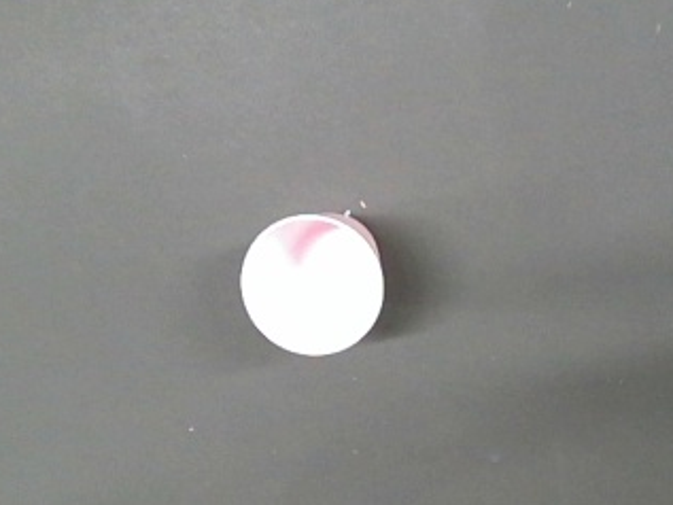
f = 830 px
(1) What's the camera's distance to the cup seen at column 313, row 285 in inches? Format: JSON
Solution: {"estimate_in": 17.8}
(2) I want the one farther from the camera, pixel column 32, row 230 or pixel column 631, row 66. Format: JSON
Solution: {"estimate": "pixel column 32, row 230"}
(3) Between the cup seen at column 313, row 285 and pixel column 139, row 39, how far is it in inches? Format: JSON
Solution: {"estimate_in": 7.3}
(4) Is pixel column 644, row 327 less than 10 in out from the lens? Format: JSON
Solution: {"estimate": false}
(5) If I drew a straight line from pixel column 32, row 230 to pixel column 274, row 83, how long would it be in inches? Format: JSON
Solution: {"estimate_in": 7.1}
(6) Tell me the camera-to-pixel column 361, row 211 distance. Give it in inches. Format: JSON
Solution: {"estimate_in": 20.2}
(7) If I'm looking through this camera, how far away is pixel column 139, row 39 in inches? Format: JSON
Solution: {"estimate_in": 20.2}
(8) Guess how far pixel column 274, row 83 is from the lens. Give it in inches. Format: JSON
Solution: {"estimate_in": 19.9}
